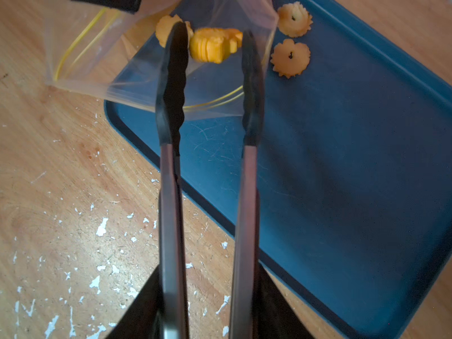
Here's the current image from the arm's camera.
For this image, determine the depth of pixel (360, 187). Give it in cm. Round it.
22 centimeters, roughly.
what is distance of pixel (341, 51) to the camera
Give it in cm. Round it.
That's 24 centimeters.
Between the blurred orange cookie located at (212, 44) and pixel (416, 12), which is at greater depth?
Pixel (416, 12) is further.
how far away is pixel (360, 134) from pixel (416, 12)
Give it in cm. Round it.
It's about 17 centimeters.
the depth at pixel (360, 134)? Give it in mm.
About 228 millimeters from the camera.
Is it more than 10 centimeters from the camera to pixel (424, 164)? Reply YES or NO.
YES
